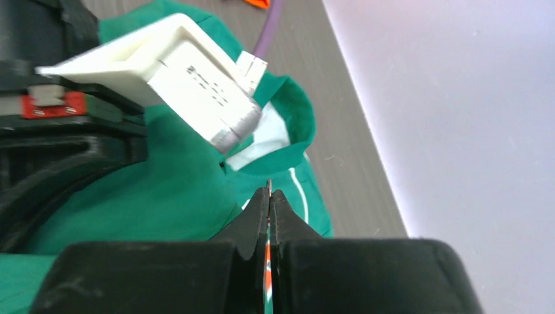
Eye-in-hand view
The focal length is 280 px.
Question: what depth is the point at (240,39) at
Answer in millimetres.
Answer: Approx. 446 mm

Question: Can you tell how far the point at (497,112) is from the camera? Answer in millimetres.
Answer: Approx. 476 mm

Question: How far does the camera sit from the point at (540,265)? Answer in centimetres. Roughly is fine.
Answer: Approx. 46 cm

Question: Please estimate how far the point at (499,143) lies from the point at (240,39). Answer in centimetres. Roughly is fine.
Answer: Approx. 47 cm

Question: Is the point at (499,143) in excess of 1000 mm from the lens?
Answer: No

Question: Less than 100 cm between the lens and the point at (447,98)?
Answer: Yes

